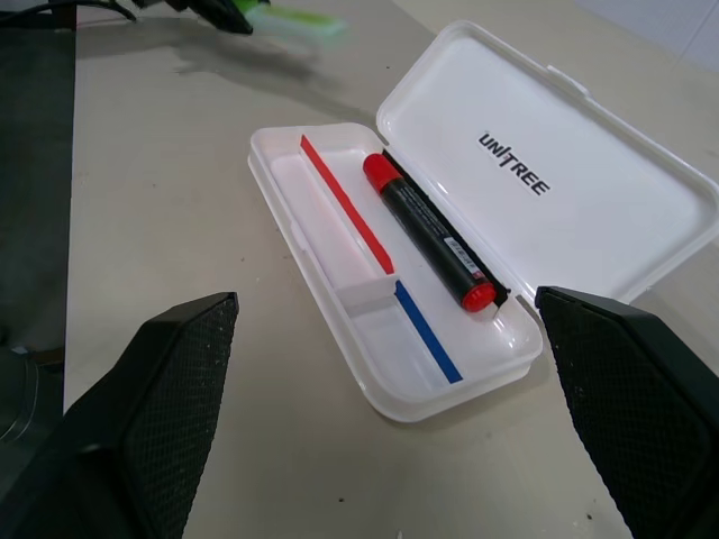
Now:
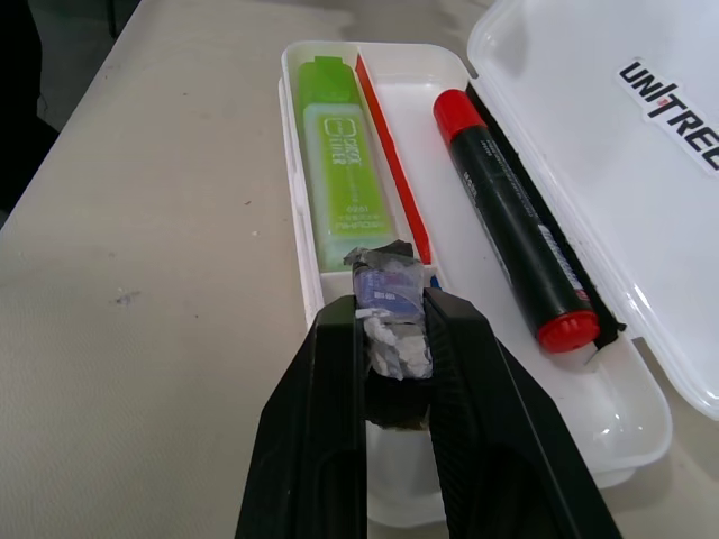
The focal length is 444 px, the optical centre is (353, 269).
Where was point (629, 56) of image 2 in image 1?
[482, 130]
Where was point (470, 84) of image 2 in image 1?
[384, 149]
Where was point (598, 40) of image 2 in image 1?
[462, 120]
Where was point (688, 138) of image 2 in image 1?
[522, 178]
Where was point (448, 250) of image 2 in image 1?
[397, 262]
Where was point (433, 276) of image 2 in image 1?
[397, 280]
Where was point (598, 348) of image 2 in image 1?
[498, 306]
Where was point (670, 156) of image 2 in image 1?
[514, 189]
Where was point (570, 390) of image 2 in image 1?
[486, 332]
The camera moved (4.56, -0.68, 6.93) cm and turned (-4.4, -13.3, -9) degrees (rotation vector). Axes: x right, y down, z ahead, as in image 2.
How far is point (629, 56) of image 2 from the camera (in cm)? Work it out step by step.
In image 1: (482, 130)
Lens distortion: small
Corrected for the turn = (482, 130) rotated by (4.4, 13.3, 9) degrees = (637, 108)
Parallax in y = 108 - 56 = 52 px
Pixels from centre = 108 - 269 = -161 px
Depth = (focal length * move down - pixels from centre * move ahead) / parallax = (444 * (-0.68) - (-161) * 6.93) / 52 = (-301.92 - (-1115.73)) / 52 = 813.81 / 52 = 15.7 cm
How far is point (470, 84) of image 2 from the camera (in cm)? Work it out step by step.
In image 1: (384, 149)
Lens distortion: small
Corrected for the turn = (384, 149) rotated by (4.4, 13.3, 9) degrees = (516, 120)
Parallax in x = 516 - 470 = 46 px
Pixels from centre = 516 - 353 = 163 px
Depth = (focal length * move right - pixels from centre * move ahead) / parallax = (444 * 4.56 - 163 * 6.93) / 46 = (2024.64 - 1129.59) / 46 = 895.05 / 46 = 19.5 cm
